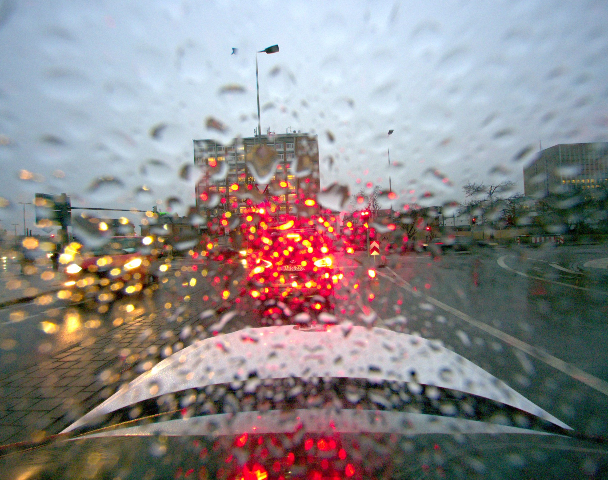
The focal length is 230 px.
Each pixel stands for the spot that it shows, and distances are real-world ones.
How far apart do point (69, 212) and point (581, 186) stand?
7864cm

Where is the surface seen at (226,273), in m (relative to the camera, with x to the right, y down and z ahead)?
(-3.59, 1.56, 10.74)

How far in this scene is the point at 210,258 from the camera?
25701 millimetres

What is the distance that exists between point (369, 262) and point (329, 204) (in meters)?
5.25

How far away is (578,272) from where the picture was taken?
8.41m

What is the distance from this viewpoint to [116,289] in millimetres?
7407

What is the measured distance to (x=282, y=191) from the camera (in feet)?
42.3

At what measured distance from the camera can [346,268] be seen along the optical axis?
1255cm

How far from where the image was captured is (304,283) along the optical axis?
476 cm

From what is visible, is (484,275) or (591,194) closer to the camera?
(484,275)

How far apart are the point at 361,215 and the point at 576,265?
956 cm

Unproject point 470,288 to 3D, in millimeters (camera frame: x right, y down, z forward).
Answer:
(4907, 1403, 6628)

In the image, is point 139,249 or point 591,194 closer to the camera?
point 139,249

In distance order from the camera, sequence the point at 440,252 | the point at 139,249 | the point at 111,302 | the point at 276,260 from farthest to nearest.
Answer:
the point at 440,252 > the point at 139,249 > the point at 111,302 > the point at 276,260

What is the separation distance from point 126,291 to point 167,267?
134 cm

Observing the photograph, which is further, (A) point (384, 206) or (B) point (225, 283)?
(A) point (384, 206)

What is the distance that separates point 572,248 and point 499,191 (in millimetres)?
29440

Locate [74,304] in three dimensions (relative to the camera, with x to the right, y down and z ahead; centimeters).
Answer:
(-661, 183, 675)

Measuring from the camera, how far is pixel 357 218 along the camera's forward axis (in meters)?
12.6

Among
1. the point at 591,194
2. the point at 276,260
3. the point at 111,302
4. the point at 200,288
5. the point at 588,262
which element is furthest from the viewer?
the point at 591,194

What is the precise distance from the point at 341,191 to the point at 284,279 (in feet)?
39.0

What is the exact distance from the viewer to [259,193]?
12.8 meters

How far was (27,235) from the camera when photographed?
53734 millimetres
